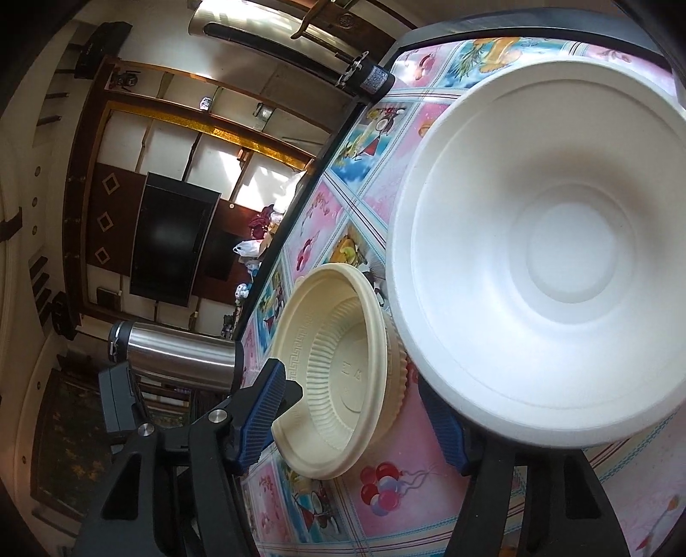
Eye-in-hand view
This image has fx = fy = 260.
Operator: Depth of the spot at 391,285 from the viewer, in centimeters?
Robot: Maybe 10.9 cm.
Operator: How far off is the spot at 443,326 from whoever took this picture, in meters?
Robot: Maybe 0.094 m.
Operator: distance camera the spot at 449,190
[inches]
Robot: It's about 4.4 in away.
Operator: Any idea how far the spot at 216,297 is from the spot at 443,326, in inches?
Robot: Best guess: 112.2 in.
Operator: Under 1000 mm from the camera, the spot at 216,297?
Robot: No
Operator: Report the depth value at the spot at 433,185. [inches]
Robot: Maybe 4.4 in.
